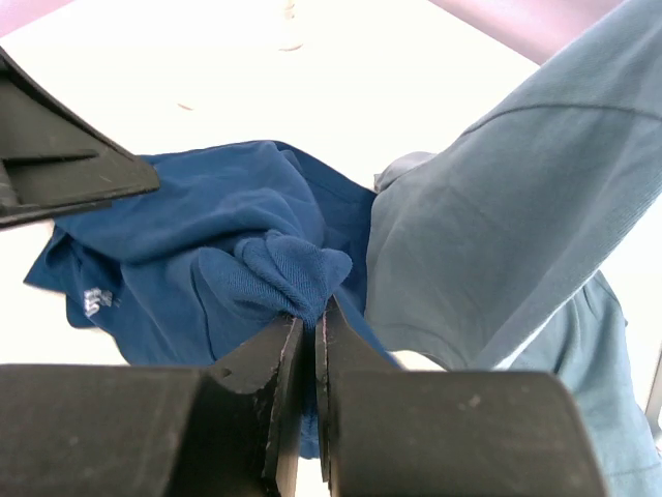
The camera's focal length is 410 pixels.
(1) Identify whichever of the surface at (113,244) and the surface at (36,164) lies farther from the camera.
Solution: That would be the surface at (113,244).
(2) Which has the lower depth value, the surface at (36,406) or the surface at (38,287)?
Solution: the surface at (36,406)
(3) Does the surface at (605,244) lie farther from the camera than the surface at (129,334)?
Solution: No.
(4) What is the depth value of the surface at (273,36), in inches?
Solution: 19.7 inches.
